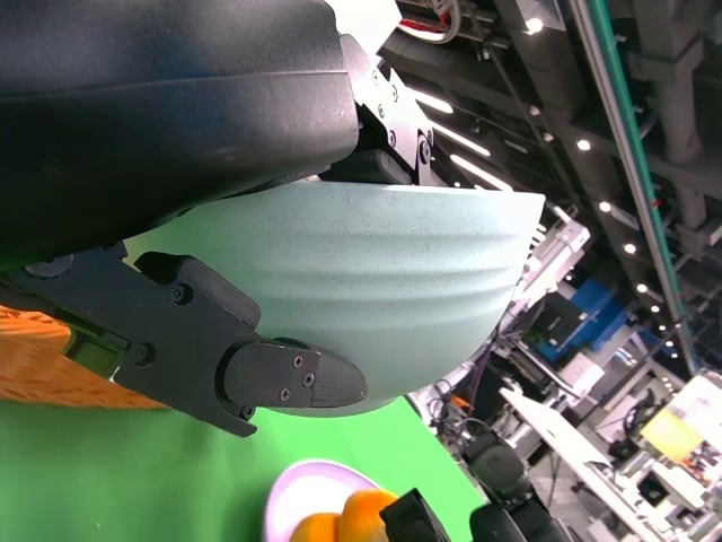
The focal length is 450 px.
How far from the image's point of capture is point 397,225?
0.139 metres

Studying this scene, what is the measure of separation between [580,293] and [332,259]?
722.5 centimetres

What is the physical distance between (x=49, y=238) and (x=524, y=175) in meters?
7.201

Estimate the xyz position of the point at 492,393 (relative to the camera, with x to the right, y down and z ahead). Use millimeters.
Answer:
(854, 840, 3035)

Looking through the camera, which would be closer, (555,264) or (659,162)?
(555,264)

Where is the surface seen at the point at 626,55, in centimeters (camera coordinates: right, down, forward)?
(218.7, -183.1, 368.4)

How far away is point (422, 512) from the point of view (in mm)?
238

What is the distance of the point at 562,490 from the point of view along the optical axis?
380.3cm

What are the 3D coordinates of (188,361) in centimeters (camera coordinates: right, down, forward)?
(-4.0, 2.0, 9.7)

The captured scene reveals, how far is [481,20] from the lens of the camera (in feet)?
15.142

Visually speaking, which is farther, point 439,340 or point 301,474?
point 301,474

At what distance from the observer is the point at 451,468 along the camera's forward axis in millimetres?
658

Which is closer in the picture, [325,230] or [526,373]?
[325,230]

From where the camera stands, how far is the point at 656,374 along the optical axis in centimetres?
604.0

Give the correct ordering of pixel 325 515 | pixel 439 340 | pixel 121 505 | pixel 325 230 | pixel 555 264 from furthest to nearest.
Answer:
pixel 555 264
pixel 325 515
pixel 121 505
pixel 439 340
pixel 325 230

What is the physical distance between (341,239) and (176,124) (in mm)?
74

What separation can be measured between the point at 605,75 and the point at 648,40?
0.382 metres

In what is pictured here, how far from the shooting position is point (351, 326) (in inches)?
5.85

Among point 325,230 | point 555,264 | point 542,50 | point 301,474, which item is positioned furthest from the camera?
point 542,50

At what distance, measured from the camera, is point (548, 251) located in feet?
8.704

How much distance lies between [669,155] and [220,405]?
5659 mm

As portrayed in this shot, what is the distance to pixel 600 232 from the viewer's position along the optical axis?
21.631ft

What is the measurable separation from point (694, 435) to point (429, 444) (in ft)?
3.454
